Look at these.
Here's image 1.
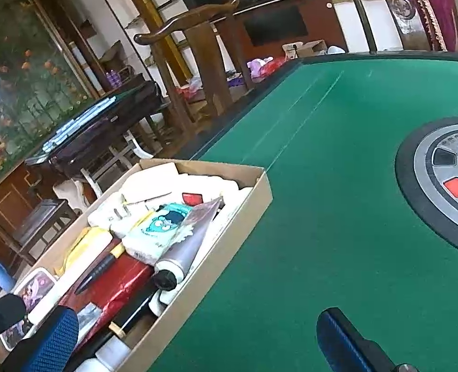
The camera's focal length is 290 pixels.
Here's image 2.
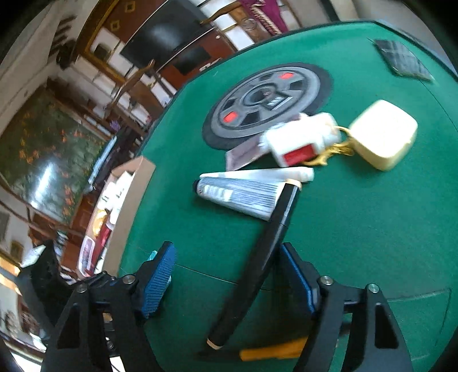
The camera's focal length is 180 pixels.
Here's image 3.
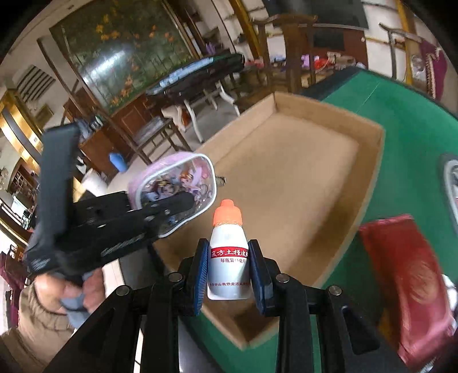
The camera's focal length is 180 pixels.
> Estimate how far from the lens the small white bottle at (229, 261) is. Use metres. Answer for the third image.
0.10 metres
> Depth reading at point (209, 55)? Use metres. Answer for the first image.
0.91 metres
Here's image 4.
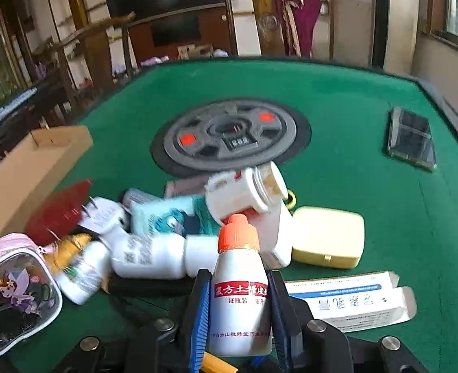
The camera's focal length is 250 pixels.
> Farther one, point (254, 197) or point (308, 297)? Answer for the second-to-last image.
Point (254, 197)
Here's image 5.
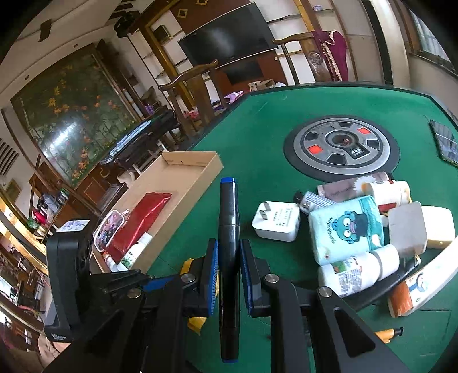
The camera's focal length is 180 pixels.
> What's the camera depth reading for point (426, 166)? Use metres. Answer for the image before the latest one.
0.25 metres
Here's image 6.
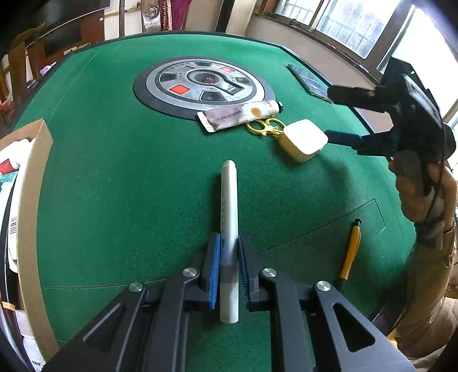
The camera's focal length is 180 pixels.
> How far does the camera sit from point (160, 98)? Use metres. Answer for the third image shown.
1.32 metres
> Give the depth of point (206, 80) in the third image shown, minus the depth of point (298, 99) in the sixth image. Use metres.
1.00 metres
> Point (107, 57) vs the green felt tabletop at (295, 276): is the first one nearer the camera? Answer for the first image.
No
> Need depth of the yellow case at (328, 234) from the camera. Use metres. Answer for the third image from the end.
0.19 metres
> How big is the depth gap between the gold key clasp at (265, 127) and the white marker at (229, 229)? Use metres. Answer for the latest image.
0.08 metres
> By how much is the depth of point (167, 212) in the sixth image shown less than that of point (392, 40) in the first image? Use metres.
1.59 metres
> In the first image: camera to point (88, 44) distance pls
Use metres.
2.84 metres
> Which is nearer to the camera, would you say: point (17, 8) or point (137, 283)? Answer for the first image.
Point (137, 283)
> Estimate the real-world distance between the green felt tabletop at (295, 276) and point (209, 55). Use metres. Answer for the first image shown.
0.88 metres
